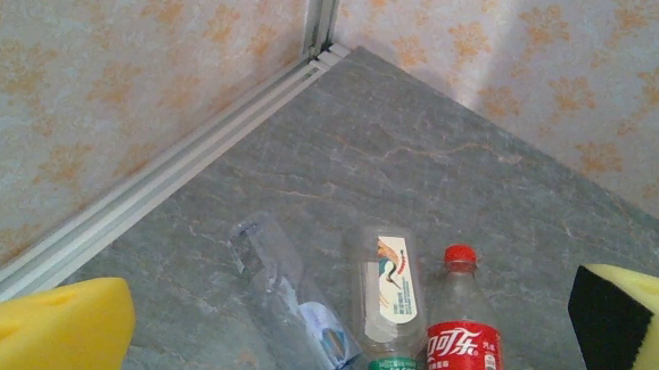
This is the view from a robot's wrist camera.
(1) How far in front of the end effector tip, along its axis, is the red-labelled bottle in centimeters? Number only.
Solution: 18.1
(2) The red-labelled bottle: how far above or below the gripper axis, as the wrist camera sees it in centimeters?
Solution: down: 24.3
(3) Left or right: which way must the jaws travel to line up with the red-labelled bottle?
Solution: right
